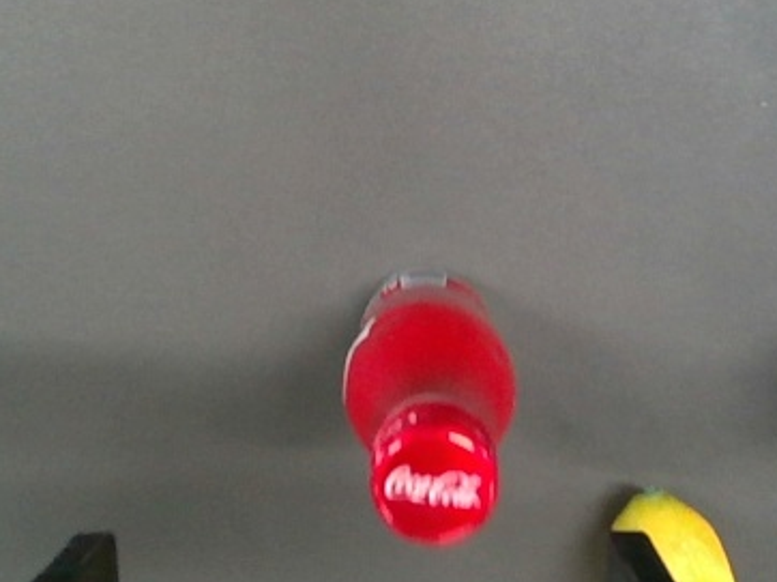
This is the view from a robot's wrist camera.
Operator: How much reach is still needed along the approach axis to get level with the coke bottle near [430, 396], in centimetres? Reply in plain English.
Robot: In the gripper's forward direction, the gap from the tips to the coke bottle near [430, 396] measures 4.2 centimetres.
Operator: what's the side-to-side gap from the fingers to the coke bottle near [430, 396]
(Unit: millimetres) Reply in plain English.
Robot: The lateral move that lines the hand up with the coke bottle near [430, 396] is 15 millimetres right.
